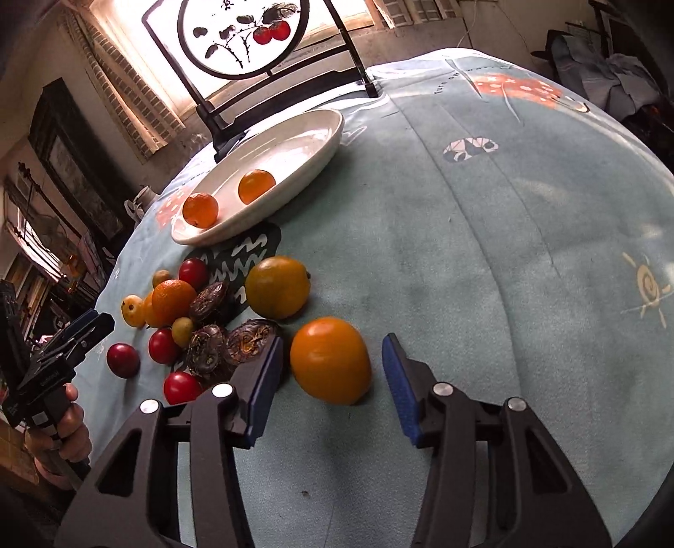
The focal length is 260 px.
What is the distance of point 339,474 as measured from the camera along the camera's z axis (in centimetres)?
9.4

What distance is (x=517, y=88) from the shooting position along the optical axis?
20.3 cm

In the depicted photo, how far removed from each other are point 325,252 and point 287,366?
0.082m

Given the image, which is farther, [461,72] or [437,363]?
[461,72]

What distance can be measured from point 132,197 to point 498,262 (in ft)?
6.079

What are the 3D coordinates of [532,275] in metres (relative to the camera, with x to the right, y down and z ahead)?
(0.100, 0.001, 0.103)

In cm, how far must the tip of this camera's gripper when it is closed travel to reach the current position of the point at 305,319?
3.4

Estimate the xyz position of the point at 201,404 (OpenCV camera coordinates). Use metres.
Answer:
(-0.041, 0.040, 0.065)

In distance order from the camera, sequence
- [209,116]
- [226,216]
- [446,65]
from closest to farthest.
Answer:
[226,216], [446,65], [209,116]

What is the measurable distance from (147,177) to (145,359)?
5.151 ft

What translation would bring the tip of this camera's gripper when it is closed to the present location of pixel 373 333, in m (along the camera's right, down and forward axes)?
(0.019, -0.006, 0.001)

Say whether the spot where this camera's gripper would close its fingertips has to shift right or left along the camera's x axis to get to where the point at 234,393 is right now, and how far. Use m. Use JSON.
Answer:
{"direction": "left", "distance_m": 0.033}

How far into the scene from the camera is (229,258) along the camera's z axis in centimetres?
22.5

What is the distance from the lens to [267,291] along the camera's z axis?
0.481 ft

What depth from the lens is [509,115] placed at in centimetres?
17.8

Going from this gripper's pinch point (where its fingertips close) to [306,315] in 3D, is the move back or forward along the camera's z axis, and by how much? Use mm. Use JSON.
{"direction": "forward", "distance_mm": 28}

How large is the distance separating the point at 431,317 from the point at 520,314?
0.045 meters

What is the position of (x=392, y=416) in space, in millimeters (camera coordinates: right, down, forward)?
(26, 63, 101)

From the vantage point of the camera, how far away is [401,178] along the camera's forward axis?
0.626 ft

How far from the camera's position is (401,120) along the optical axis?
0.252 m

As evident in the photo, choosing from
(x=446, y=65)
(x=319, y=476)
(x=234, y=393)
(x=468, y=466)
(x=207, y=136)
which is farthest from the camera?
(x=207, y=136)

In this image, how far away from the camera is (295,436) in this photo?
11.5 centimetres

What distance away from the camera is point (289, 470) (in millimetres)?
104

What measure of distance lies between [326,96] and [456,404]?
1.971 ft

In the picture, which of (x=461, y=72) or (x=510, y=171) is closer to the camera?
(x=510, y=171)

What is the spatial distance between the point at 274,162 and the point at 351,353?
29.7 centimetres

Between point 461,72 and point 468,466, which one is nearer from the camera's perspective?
point 468,466
